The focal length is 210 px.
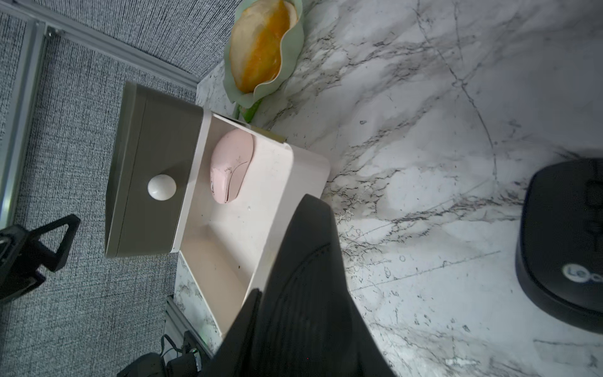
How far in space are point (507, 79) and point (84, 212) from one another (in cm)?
86.7

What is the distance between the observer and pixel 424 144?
217 mm

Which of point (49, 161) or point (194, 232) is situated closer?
point (194, 232)

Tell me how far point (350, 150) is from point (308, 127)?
0.09 metres

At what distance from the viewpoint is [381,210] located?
0.24m

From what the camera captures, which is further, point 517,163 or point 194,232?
point 194,232

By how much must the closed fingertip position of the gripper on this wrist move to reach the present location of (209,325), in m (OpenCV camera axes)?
(-0.196, 0.255, 0.390)

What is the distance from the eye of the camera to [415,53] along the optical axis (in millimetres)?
234

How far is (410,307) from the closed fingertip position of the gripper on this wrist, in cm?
17.1

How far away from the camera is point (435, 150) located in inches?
8.22

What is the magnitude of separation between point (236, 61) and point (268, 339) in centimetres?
39.2

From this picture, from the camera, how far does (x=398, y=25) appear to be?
25.3 cm

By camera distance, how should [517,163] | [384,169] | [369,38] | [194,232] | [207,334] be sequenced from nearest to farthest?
1. [517,163]
2. [384,169]
3. [369,38]
4. [194,232]
5. [207,334]

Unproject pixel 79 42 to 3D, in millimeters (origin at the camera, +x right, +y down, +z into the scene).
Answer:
(-582, -354, 570)

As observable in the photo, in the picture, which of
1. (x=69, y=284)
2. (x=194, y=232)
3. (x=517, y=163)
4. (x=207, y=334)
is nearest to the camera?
(x=517, y=163)

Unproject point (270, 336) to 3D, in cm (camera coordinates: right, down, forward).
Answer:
(-0.8, 4.6, 6.8)

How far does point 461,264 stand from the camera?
184mm

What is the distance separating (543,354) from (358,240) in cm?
15.2

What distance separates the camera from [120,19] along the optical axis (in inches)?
22.25

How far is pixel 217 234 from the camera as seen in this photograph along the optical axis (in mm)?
342

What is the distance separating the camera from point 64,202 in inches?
21.71

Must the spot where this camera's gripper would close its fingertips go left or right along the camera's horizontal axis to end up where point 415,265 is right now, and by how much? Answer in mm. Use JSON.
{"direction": "right", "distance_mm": 120}

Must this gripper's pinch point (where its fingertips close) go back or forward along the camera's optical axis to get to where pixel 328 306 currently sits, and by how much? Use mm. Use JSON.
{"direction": "back", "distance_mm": 19}

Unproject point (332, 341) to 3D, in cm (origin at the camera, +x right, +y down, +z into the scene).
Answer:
(1.2, 4.7, 6.8)

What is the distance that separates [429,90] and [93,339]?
0.94m

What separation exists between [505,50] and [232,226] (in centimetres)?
34.9

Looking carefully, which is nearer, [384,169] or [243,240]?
[384,169]
